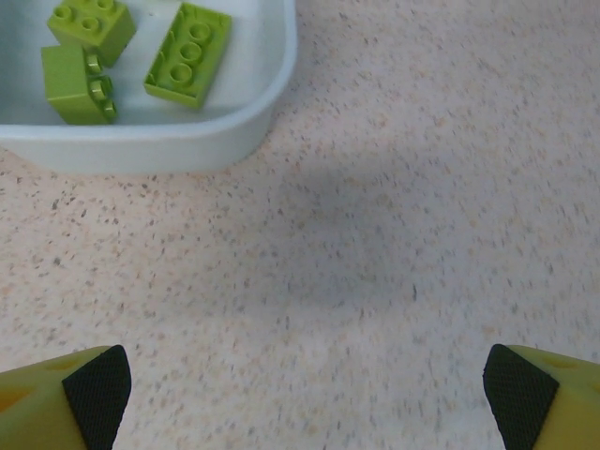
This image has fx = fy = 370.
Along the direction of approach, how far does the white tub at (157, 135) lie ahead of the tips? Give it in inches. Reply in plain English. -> The approach depth from the fingertips to the white tub at (157, 135) is about 3.0 inches.
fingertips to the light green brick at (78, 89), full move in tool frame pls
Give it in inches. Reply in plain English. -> Expressed in the hand's own frame, the displacement to the light green brick at (78, 89) is 4.4 inches left, 2.1 inches up and 4.9 inches forward.
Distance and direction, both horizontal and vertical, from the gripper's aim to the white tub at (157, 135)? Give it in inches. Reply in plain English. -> The in-plane displacement between the gripper axis and the white tub at (157, 135) amounts to 2.3 inches left and 1.6 inches up.
